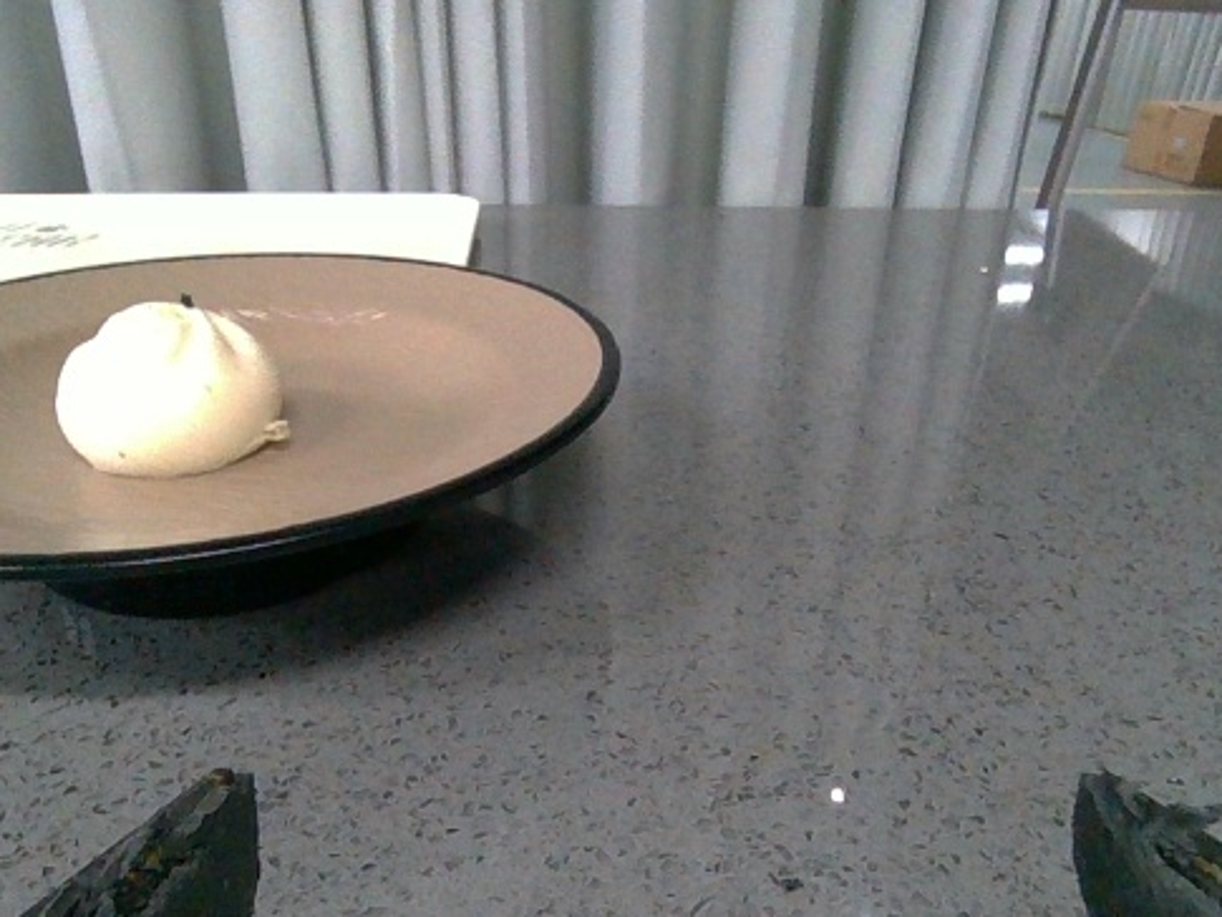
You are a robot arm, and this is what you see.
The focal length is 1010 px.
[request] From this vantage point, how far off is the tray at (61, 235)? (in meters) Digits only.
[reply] 0.591
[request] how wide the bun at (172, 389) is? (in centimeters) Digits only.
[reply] 5.5
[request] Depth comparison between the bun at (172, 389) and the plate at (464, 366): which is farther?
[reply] plate
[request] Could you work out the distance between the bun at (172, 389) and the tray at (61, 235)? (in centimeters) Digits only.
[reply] 42.7
